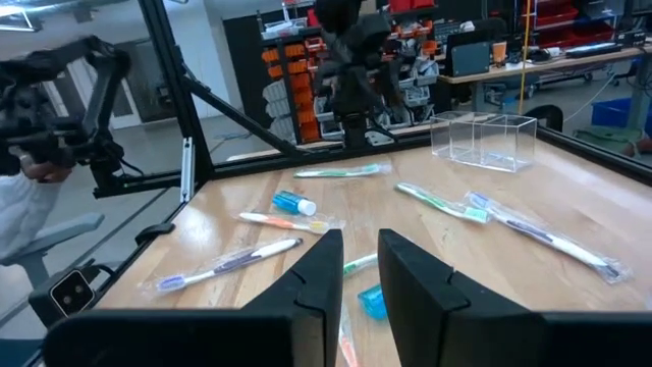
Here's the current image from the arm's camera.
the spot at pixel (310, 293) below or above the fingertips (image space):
below
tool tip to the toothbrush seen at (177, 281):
36.2 centimetres
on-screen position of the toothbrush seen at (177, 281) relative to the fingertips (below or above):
below
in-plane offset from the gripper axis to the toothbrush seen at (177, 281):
19.4 centimetres left, then 19.4 centimetres down
